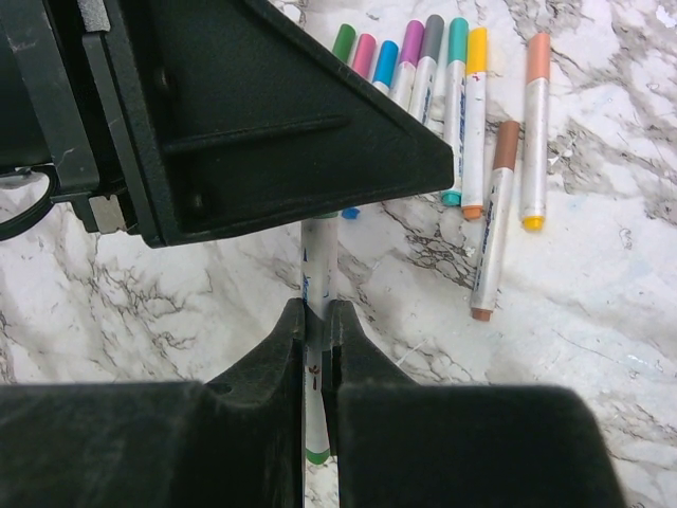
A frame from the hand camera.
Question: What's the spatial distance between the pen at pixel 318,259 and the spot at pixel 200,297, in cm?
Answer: around 19cm

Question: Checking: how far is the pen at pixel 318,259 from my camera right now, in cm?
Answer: around 14cm

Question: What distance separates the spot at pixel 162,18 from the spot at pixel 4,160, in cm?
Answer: around 6cm

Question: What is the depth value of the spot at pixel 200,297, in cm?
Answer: around 30cm

